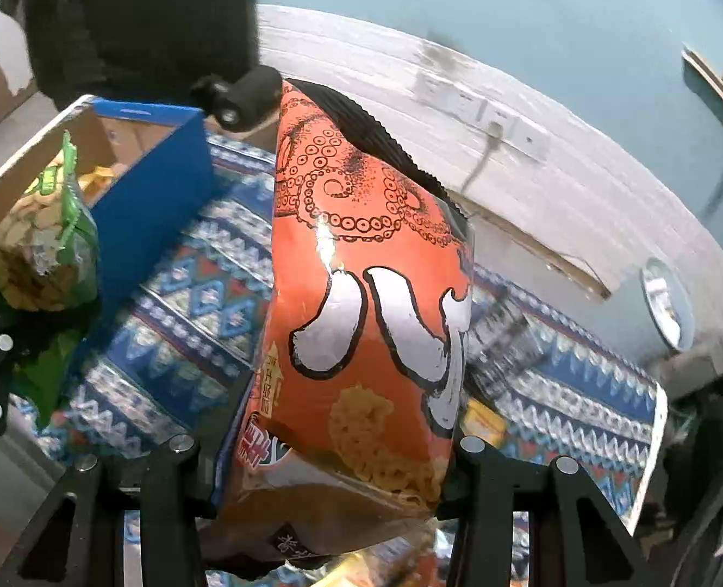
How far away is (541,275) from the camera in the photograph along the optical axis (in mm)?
848

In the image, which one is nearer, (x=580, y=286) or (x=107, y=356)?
(x=107, y=356)

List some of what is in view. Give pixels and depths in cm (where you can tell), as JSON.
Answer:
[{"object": "round bin", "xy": [668, 303]}, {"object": "blue box", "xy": [150, 190], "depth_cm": 24.1}, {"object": "tall orange octopus-print snack bag", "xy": [368, 292], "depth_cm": 7.2}]

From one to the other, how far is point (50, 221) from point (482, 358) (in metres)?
0.301

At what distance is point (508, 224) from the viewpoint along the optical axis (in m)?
0.875

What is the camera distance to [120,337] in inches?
9.43

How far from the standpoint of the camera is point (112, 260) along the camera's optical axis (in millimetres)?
227

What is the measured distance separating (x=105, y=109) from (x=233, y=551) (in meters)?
0.484

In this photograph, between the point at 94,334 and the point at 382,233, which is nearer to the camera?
the point at 382,233

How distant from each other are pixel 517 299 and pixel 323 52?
2.619 feet

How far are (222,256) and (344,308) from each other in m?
0.263

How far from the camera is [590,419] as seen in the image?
28.9 cm

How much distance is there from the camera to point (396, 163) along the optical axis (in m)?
0.095

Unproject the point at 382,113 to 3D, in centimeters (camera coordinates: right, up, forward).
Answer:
(6.6, 48.2, 80.8)

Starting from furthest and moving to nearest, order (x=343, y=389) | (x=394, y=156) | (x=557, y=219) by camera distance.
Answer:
(x=557, y=219), (x=394, y=156), (x=343, y=389)

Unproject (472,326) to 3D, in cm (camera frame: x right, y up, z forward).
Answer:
(9.8, -2.9, 28.1)

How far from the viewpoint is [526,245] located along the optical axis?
87.8 cm

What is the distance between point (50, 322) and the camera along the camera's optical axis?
9.1 cm
